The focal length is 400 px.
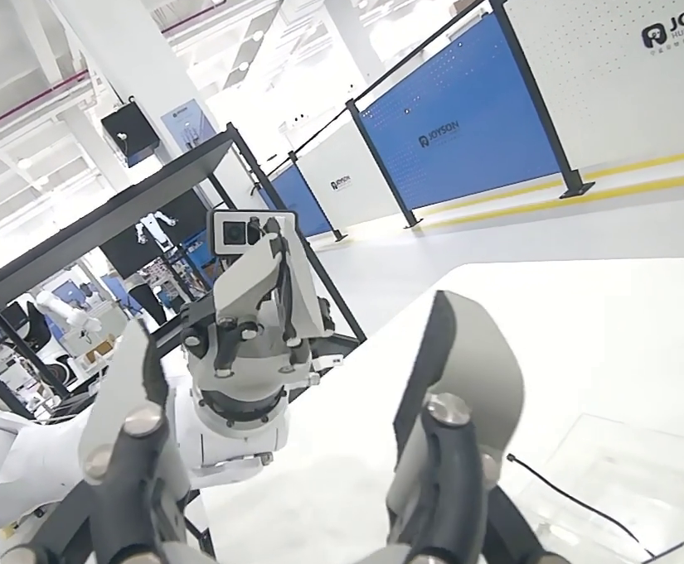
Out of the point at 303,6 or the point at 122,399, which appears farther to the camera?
the point at 303,6

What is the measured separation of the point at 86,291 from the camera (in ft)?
7.557

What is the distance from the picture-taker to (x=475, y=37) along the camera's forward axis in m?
2.269

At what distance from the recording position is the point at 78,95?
383.9 centimetres

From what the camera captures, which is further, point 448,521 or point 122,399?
point 122,399

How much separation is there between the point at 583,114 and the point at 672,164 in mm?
455

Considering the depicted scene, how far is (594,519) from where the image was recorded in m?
0.286

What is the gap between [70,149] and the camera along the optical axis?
168.55 inches

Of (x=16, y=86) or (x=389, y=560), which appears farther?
(x=16, y=86)

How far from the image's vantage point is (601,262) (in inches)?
21.65

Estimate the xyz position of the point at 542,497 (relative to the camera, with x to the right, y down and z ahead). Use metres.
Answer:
(0.156, 0.170, 0.318)

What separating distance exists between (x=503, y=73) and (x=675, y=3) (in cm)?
83.2

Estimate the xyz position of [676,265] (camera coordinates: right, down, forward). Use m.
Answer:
(0.377, -0.017, 0.472)

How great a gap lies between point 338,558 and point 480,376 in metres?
0.329

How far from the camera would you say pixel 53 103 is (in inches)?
147.36

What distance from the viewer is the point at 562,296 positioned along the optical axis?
52.8 cm

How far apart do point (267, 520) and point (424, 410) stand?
40.2 centimetres
